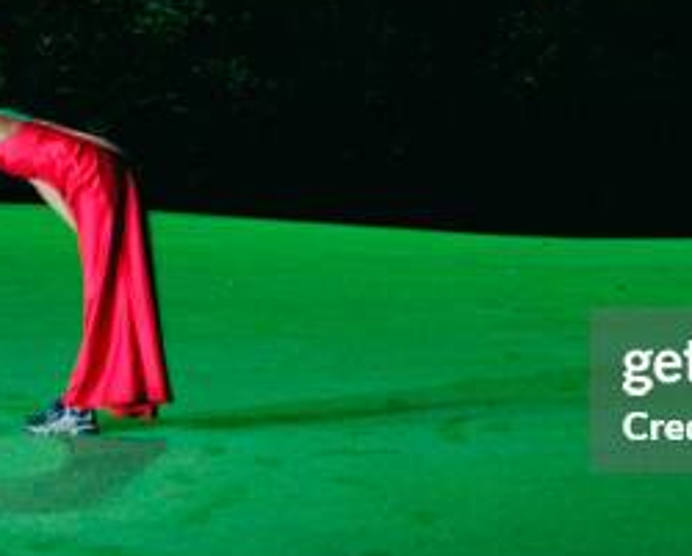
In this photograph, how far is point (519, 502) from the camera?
9.71 m

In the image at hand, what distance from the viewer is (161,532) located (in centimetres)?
901

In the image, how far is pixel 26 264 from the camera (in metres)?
18.5

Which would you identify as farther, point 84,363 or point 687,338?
point 687,338

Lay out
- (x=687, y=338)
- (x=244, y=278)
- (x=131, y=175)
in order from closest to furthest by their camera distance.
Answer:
(x=131, y=175) → (x=687, y=338) → (x=244, y=278)

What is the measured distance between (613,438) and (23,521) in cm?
312

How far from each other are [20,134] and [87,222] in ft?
1.58

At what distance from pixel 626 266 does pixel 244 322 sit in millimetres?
5282

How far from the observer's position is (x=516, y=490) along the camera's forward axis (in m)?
9.98

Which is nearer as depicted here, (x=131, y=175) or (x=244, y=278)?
(x=131, y=175)

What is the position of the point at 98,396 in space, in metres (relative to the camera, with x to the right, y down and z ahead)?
(-1.07, 0.51, 11.01)

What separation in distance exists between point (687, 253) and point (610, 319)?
656 cm

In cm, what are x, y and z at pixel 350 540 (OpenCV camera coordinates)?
(2, 91, 886)

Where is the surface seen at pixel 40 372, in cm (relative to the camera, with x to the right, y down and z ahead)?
(-160, 49, 1336)

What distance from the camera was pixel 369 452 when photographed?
10.9m

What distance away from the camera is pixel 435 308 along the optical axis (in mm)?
16359

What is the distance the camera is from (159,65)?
31.7 meters

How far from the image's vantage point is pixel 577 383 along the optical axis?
43.4 feet

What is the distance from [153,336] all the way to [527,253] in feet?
35.9

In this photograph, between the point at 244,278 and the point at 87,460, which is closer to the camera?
the point at 87,460

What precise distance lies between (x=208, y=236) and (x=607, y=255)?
135 inches

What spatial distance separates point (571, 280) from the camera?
61.3 feet

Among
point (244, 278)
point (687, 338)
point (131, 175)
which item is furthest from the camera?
point (244, 278)
